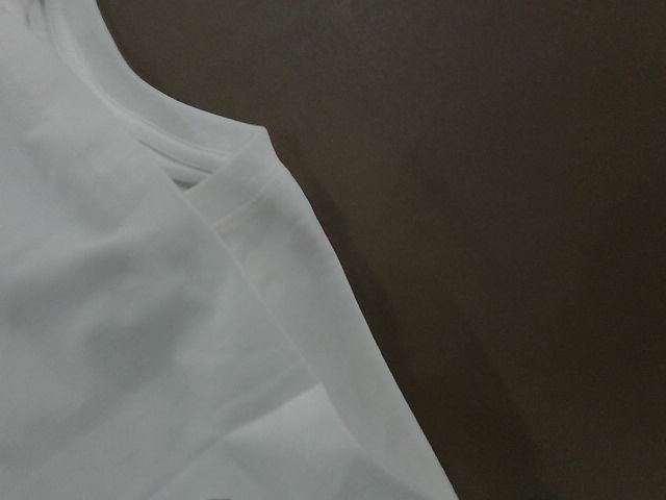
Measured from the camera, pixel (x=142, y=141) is 23 cm away.
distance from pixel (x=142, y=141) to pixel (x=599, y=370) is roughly 23 cm
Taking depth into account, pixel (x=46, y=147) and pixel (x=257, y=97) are 10 cm apart.
